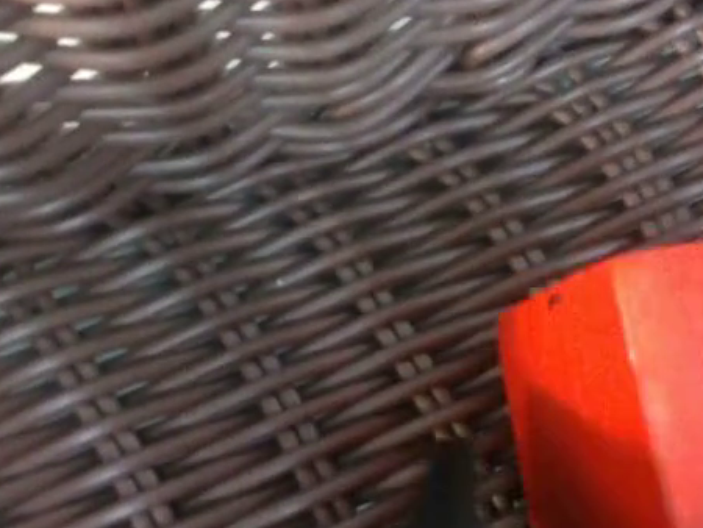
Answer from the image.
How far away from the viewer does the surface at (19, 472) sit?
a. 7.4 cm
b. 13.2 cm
b
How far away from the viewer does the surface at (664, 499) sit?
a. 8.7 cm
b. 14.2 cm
a
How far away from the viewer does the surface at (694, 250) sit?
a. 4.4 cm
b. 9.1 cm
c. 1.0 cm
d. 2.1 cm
b
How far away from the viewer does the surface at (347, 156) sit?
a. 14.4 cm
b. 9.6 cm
a
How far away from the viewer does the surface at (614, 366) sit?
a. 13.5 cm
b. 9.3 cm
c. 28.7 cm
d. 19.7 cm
b
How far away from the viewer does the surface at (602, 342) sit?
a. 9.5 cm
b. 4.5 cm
a
